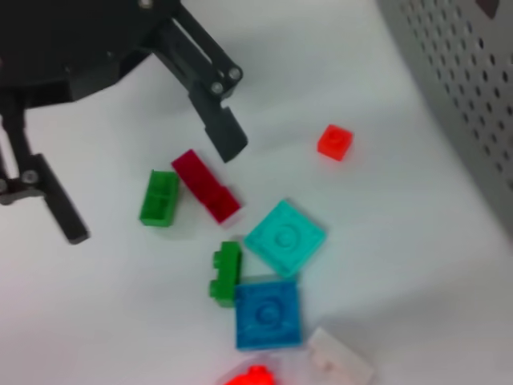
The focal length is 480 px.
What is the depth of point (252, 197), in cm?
28.6
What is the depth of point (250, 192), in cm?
28.8
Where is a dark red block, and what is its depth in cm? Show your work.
Pixel: (206, 184)
Endpoints: (194, 195), (215, 177)
Apparent size = √((215 - 194)² + (195 - 177)²) = 28 px
Real size ≈ 1.6 cm
Distance from the camera = focal length · real size / apparent size = 480 · 1.6 / 28 = 27.4 cm
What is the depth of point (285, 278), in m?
0.258
